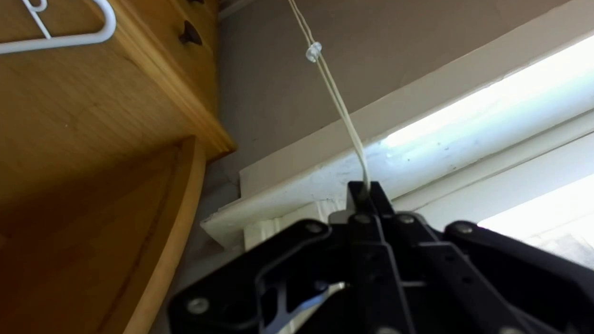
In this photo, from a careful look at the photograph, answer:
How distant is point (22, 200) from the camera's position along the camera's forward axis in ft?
1.25

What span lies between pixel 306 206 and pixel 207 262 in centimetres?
12.2

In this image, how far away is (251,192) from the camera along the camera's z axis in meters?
0.35

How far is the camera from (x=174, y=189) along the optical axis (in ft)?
1.02

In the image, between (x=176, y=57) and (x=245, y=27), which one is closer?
(x=176, y=57)

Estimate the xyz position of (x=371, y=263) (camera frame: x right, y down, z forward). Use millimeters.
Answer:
(20, 26, 94)

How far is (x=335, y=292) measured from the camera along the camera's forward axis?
94 millimetres

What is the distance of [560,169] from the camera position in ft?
1.02

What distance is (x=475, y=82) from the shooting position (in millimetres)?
302

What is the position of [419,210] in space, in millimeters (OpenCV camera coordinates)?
(122, 43, 345)

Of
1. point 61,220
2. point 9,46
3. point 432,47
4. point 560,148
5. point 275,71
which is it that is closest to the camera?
point 9,46

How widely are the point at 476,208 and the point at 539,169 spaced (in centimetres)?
6.8

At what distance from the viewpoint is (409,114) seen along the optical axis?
1.031ft

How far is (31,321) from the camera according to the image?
0.918ft

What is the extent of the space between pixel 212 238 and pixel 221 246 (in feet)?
0.07

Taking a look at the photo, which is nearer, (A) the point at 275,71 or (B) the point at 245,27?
(A) the point at 275,71

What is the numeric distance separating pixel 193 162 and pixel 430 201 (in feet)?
0.77

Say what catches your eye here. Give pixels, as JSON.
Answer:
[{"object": "connector", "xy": [313, 52]}, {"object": "cord", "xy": [341, 109]}]
